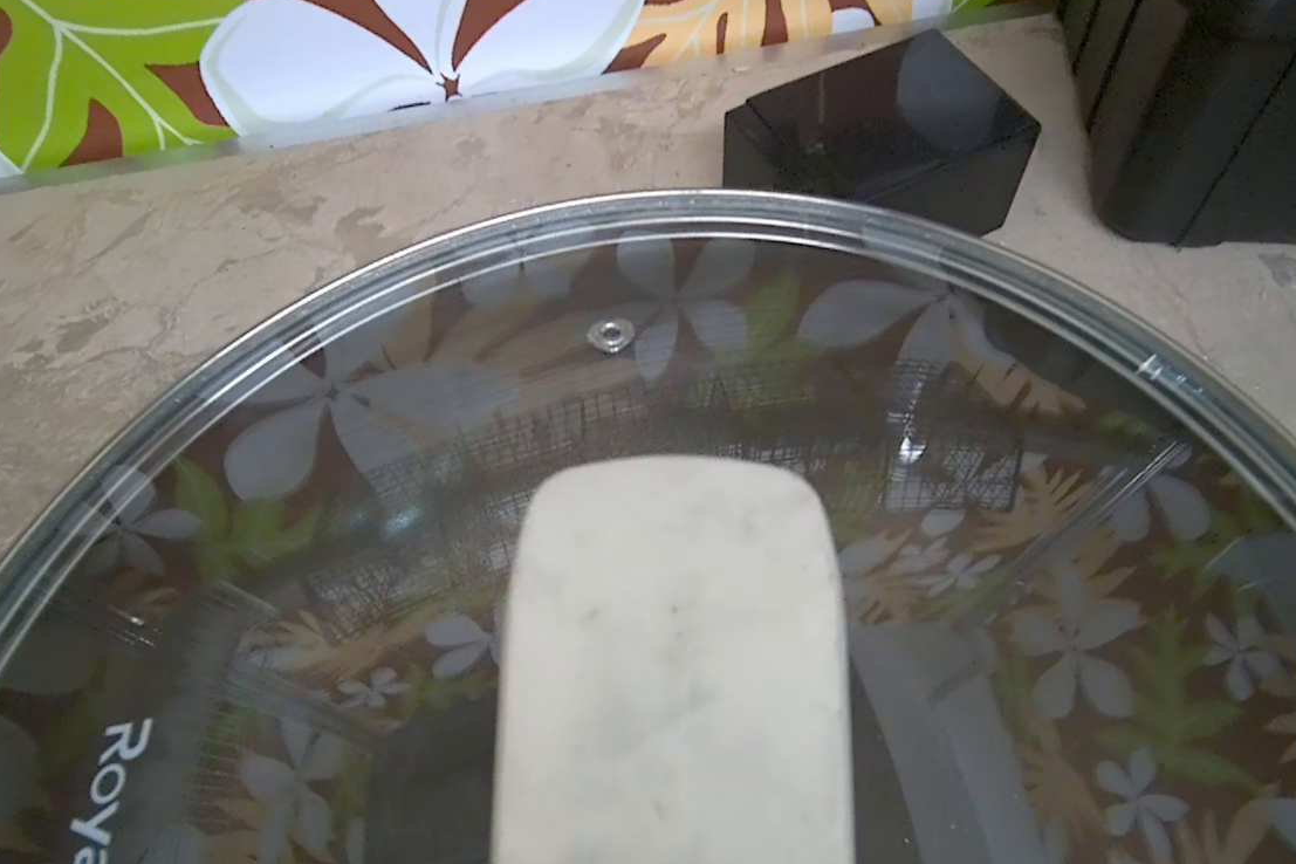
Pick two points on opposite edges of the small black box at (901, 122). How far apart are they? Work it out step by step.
Actual span ≈ 10.7 cm
Edge pixels: (757, 95), (1032, 147)
Span in pixels = √((1032 - 757)² + (147 - 95)²) = 280 px
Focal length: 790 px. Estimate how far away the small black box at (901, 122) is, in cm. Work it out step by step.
Distance = focal length × actual span / span in pixels = 790 × 10.7 / 280 = 30.2 cm
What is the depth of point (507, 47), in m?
0.410
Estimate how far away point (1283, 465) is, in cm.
17.1
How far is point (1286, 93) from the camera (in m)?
0.262
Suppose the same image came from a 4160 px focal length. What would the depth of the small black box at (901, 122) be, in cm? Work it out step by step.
Distance = focal length × actual span / span in pixels = 4160 × 10.7 / 280 = 159.0 cm
